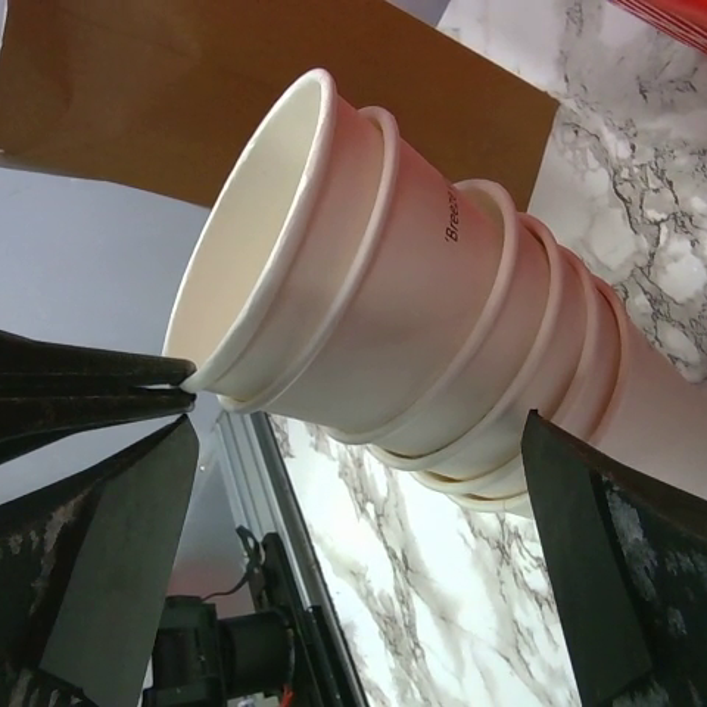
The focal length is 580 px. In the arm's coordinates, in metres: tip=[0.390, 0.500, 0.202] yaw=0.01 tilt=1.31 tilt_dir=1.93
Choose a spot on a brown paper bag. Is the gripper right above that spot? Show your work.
Brown paper bag: at (143, 95)
Spot straight below the gripper: (357, 433)
Offset right in the image ~ -0.081 m
Offset up in the image ~ 0.137 m
Image right, in the arm's axes = (cos(yaw), sin(yaw)) = (cos(0.01), sin(0.01)) = (1.000, 0.010)
Image up, in the arm's axes = (-sin(yaw), cos(yaw)) = (-0.010, 1.000)
Move = offset right * image right + offset up * image up = -0.081 * (1.000, 0.010) + 0.137 * (-0.010, 1.000) = (-0.082, 0.136) m
New position = tip + move = (0.390, 0.500) + (-0.082, 0.136) = (0.308, 0.636) m
Distance to move = sqrt((-0.082)**2 + 0.136**2) = 0.159 m
Lined up (within 0.02 m)? 0.159 >= 0.02, so no
